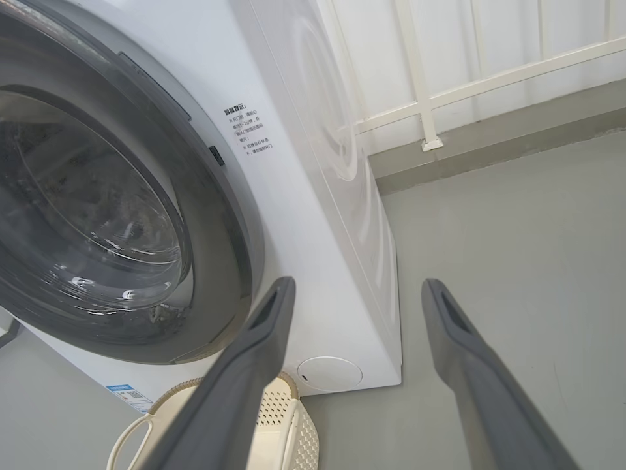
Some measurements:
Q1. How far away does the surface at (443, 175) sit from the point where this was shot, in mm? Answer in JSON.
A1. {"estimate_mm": 1006}

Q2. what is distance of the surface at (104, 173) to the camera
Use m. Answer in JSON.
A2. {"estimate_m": 0.390}

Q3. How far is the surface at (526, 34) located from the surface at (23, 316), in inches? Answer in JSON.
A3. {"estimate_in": 50.8}

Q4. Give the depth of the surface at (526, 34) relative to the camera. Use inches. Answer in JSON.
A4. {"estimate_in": 33.0}

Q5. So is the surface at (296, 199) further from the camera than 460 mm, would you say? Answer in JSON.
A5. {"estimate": false}

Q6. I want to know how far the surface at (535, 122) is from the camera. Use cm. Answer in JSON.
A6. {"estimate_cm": 92.1}

